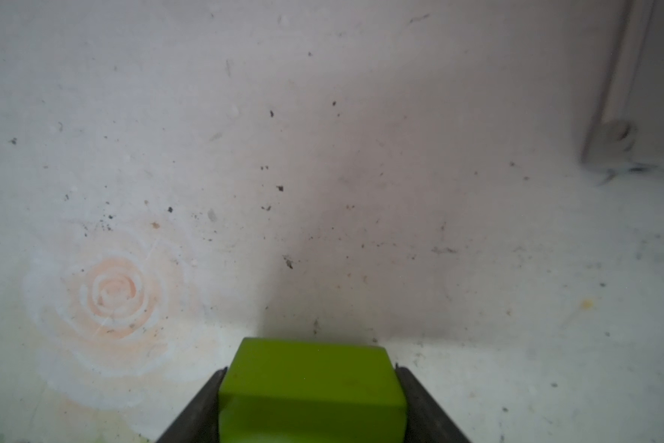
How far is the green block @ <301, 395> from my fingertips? about 1.5 cm
